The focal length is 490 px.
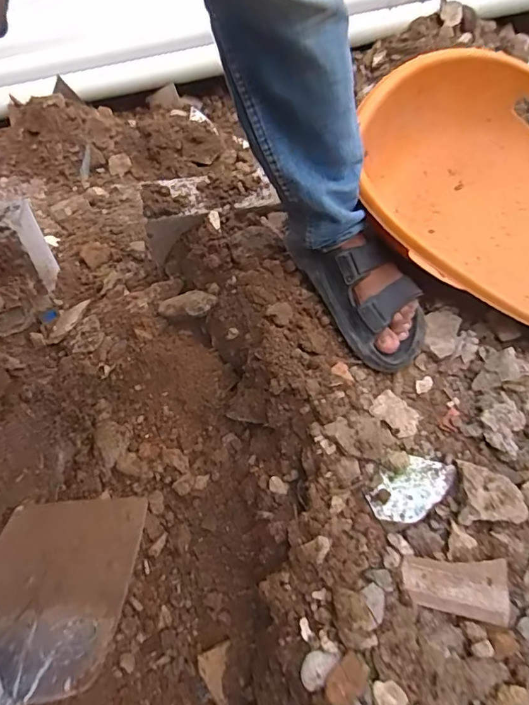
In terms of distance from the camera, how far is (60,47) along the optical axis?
127.5 cm

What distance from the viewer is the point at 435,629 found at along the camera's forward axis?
1.560 ft

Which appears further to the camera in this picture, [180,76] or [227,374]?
[180,76]

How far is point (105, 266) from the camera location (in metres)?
0.966

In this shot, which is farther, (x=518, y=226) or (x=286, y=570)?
(x=518, y=226)

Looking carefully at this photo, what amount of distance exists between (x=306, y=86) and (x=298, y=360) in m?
0.303

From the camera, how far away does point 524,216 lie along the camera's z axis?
0.735 meters

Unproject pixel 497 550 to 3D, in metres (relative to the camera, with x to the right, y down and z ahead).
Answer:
(0.240, 0.204, 0.509)

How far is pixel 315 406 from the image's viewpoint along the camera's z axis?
59.3cm

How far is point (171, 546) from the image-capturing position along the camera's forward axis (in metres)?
0.676

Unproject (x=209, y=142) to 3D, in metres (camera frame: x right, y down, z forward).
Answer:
(-0.151, -0.579, 1.347)

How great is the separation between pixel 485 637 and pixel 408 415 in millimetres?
236

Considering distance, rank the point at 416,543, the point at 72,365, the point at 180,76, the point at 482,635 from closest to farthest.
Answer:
1. the point at 482,635
2. the point at 416,543
3. the point at 72,365
4. the point at 180,76

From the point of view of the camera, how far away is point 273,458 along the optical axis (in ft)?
2.087

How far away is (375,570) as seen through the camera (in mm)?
514

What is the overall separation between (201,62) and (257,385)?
4.369 feet

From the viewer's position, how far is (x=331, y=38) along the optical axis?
43.8cm

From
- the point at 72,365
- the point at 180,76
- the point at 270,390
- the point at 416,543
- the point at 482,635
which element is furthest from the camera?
the point at 180,76

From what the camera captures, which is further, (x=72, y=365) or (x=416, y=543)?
(x=72, y=365)

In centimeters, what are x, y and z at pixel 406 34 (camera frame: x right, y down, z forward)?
(40.2, -90.2, 139.8)

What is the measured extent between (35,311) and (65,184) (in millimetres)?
704

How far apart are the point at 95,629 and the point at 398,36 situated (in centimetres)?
161.0

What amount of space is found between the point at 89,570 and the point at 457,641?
36.4 centimetres
